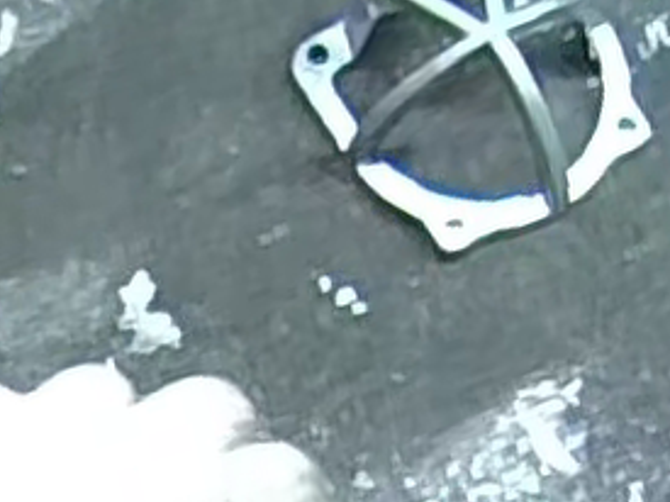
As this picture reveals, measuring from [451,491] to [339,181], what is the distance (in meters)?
0.089

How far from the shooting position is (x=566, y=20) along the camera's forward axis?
0.438m

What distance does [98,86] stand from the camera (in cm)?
43.9

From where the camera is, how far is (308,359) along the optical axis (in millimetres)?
421

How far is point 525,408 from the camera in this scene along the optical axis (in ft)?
1.363

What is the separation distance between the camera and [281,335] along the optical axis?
0.423 m

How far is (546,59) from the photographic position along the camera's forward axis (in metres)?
0.439

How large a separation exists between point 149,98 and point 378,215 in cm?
7.1

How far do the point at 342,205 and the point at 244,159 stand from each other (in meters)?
0.029

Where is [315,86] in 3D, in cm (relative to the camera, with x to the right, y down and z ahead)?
(-0.5, -4.5, 43.6)

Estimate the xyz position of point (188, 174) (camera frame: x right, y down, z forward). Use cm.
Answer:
(-3.9, -2.1, 43.1)

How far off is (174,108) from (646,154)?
130 mm

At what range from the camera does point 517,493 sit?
1.345 feet

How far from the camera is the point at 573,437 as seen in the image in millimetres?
412

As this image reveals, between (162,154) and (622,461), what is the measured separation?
0.148 meters

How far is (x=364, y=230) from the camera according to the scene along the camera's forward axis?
430 mm

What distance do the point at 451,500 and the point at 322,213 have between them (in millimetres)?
85

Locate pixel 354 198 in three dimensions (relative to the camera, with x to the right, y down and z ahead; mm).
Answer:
(5, -14, 432)
